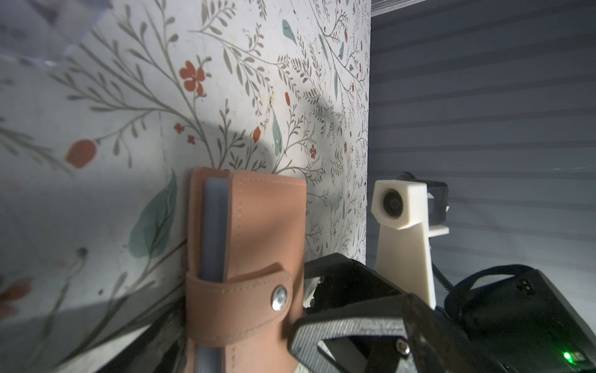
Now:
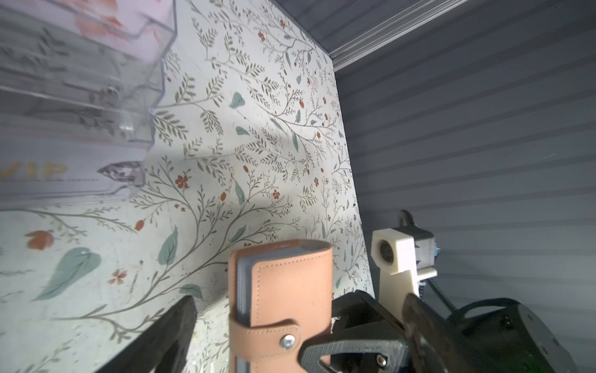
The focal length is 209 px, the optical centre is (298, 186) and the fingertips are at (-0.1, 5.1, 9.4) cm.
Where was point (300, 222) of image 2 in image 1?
[329, 196]
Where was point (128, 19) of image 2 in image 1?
out of view
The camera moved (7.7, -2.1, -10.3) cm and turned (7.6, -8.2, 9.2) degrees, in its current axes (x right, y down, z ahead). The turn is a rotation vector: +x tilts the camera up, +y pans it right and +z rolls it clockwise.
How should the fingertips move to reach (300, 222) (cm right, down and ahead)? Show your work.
Same point in image 1: (329, 196)
Lens distortion: small
With the camera's turn undone = (329, 196) rotated by (-7.6, 8.2, -9.2) degrees = (365, 217)
Shift in x = 365 - 300 = 65 px
Pixels from centre = 365 - 298 = 67 px
Depth = (focal length * move right - pixels from centre * move ahead) / shift = (209 * 7.7 - 67 * (-10.3)) / 65 = (1609.3 - (-690.1)) / 65 = 2299.4 / 65 = 35.4 cm
Right of the camera ~ 0.5 cm
Down from the camera ~ 5.6 cm
From the fingertips = (right, down, depth) - fingertips = (0.5, 5.6, 35.4) - (-0.1, 5.1, 9.4) = (0.6, 0.5, 26.0) cm
Would closing now pinch that exact spot? no
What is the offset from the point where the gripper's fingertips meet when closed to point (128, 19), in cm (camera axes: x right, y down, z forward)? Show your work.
Same point in image 1: out of view, so can't triangulate
Estimated depth ~ 11.6 cm
Right of the camera ~ -9.5 cm
Down from the camera ~ -8.7 cm
From the fingertips = (right, down, depth) - fingertips = (-9.5, -8.7, 11.6) - (-0.1, 5.1, 9.4) = (-9.4, -13.8, 2.2) cm
Would closing now pinch that exact spot? no
